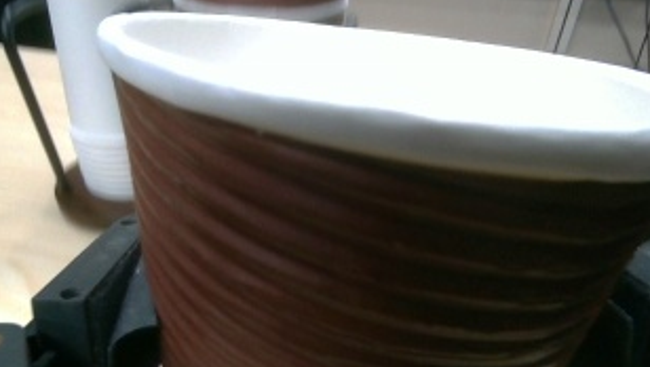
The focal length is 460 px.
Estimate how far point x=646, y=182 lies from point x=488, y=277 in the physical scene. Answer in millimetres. 17mm
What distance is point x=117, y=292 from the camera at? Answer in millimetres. 70mm
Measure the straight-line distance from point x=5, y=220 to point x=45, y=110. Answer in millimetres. 185mm
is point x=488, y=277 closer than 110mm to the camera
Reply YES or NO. YES
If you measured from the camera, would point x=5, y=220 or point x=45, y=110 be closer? Point x=5, y=220
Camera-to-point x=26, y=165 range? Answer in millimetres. 355mm
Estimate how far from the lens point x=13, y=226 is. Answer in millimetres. 291mm
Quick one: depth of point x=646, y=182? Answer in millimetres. 45mm
